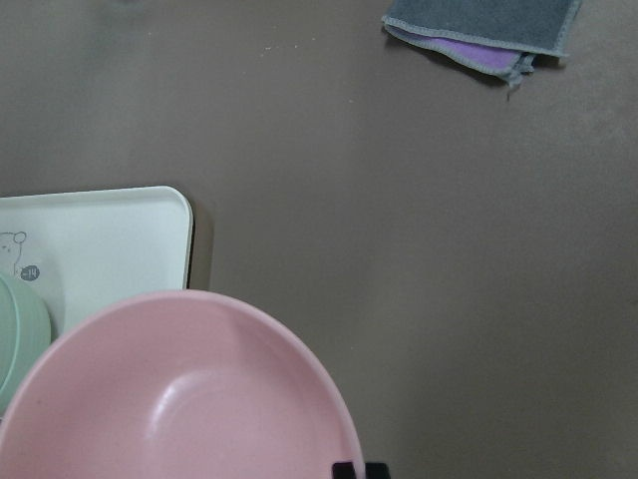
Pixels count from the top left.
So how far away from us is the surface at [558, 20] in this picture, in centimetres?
Close to 32.2cm.
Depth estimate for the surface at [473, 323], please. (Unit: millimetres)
Estimated at 311mm.
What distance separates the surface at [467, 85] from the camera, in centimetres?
About 34.2cm from the camera.
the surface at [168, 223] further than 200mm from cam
Yep.
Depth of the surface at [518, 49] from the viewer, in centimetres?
Around 32.4cm.
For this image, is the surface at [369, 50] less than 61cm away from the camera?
Yep.
